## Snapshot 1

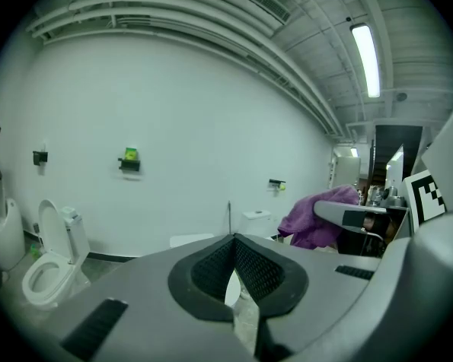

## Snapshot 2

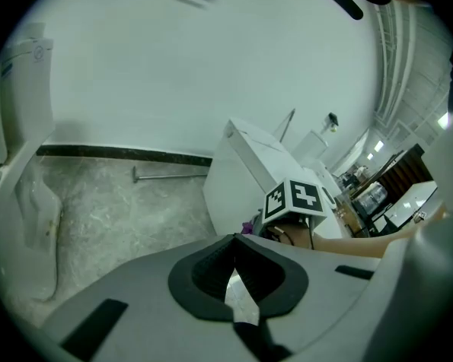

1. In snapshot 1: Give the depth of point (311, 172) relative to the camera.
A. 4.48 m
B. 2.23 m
B
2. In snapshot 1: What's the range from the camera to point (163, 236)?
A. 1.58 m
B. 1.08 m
B
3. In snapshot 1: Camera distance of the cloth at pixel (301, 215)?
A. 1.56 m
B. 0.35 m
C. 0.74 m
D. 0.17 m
D
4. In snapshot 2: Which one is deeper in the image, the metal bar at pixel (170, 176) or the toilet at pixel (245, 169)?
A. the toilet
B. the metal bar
B
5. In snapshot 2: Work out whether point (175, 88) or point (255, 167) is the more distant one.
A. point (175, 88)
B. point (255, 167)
A
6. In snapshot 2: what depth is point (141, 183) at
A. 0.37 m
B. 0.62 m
B
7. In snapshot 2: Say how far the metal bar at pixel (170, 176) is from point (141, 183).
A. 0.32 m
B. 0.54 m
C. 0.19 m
C
